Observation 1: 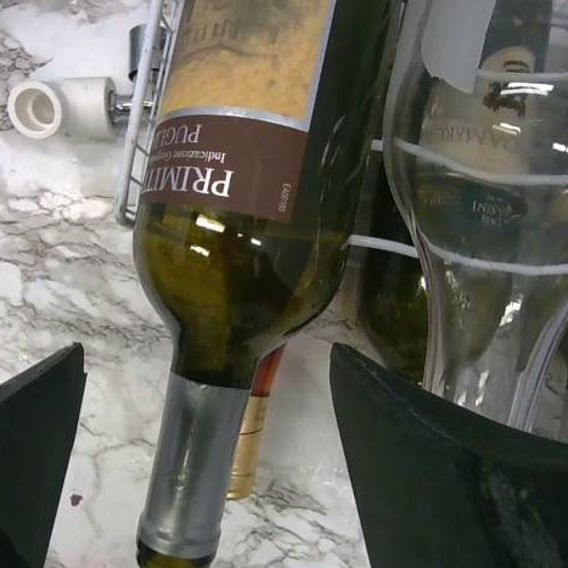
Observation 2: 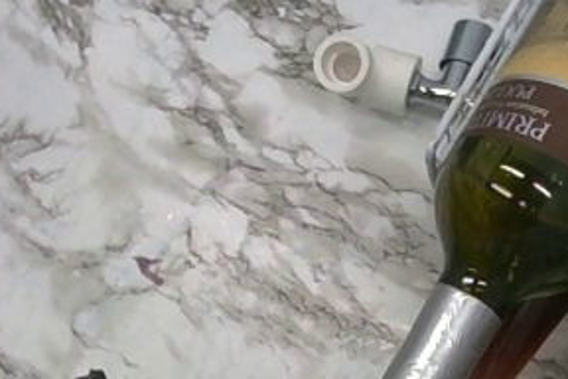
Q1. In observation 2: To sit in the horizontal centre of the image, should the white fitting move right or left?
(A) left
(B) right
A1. (A) left

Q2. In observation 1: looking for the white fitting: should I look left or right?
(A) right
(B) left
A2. (B) left

